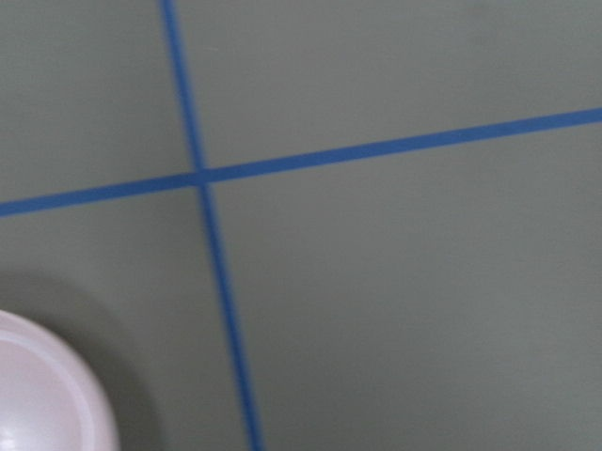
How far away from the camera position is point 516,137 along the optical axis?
31.9cm

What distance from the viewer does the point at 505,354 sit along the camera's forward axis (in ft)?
1.06

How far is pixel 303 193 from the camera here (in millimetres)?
319

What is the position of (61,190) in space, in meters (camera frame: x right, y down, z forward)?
(-0.174, -0.027, 0.318)

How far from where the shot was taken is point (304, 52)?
317 millimetres

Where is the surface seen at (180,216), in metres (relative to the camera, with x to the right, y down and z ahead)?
(-0.088, -0.008, 0.317)

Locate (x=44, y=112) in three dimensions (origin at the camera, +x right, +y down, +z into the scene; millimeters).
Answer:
(-187, -84, 317)

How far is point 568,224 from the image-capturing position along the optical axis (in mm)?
320

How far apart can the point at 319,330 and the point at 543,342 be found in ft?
0.54

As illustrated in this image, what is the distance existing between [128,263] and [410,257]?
206 millimetres

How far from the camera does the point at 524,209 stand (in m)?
0.32

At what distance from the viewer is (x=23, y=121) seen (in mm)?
317

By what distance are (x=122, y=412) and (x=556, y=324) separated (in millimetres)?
324

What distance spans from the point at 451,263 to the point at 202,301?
0.602 feet

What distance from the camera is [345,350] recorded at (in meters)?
0.32

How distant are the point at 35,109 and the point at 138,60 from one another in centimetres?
8.4

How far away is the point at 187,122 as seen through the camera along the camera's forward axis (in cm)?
31.6

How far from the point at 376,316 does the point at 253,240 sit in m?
0.11
